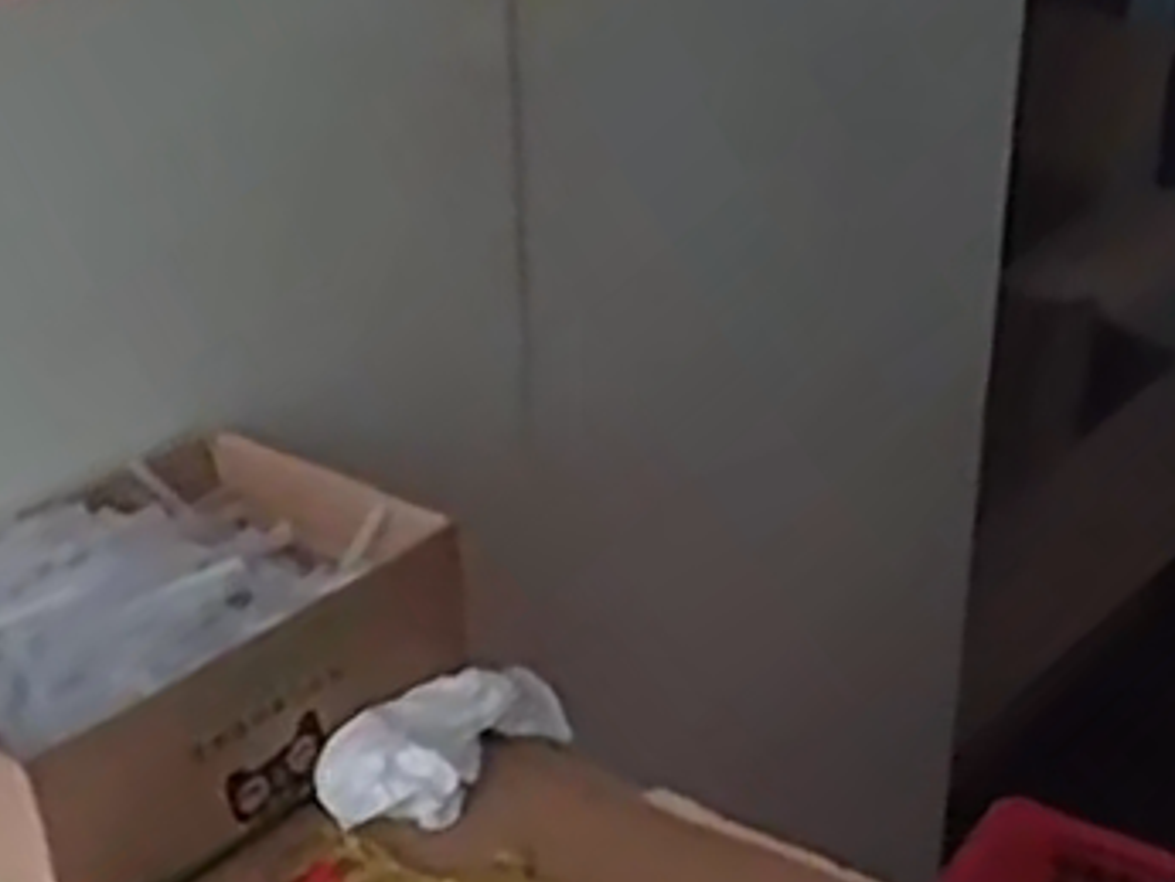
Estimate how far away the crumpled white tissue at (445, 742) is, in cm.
67.0
